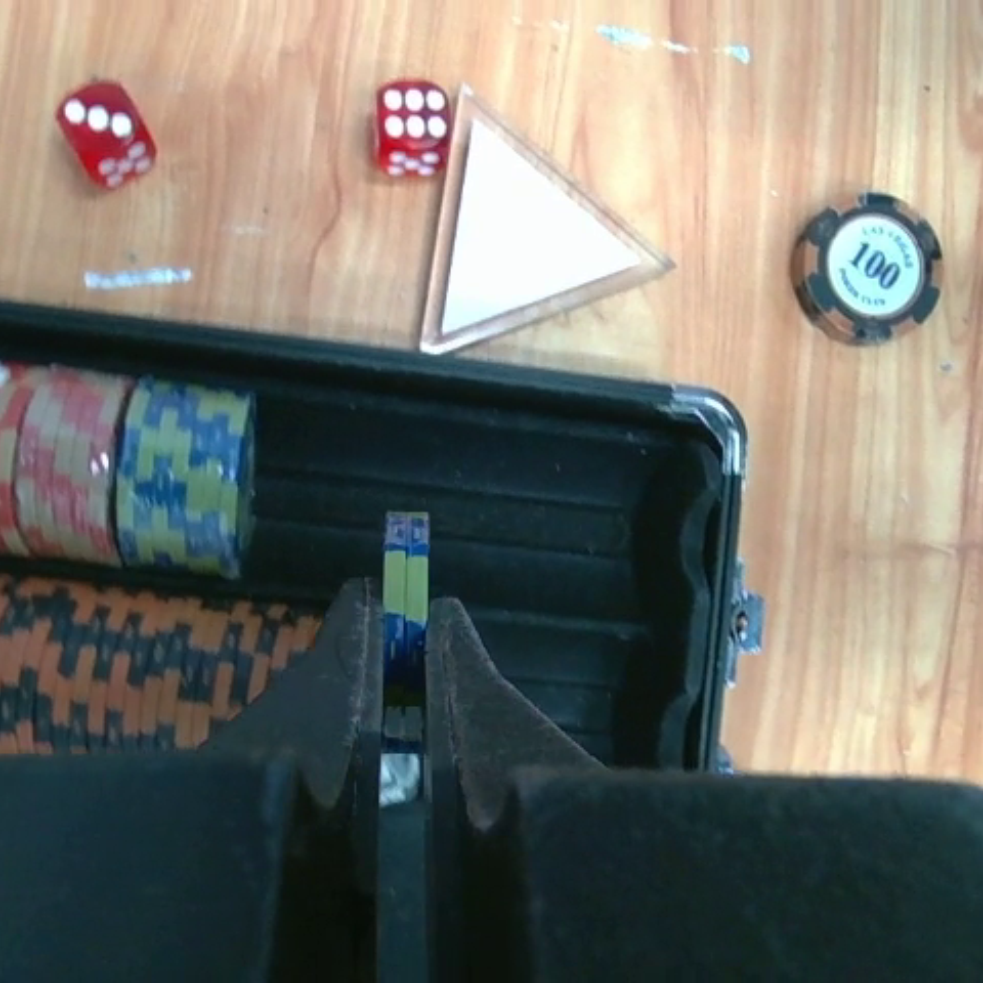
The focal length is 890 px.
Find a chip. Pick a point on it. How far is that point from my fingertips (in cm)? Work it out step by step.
Where the fingertips would meet: at (408, 610), depth: about 14.9 cm
Chip: at (865, 267), depth: about 23.2 cm
Forward = object depth - fingertip depth = 23.2 - 14.9 = 8.3 cm
Right of the fingertips: about 12.0 cm
Down from the fingertips: about -8.0 cm
Distance = sqrt(forward^2 + right^2 + down^2) = sqrt(8.3^2 + 12.0^2 + (-8.0)^2) = 16.6 cm
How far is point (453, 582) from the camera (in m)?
0.213
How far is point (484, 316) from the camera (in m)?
0.221
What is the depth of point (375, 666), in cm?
10.5
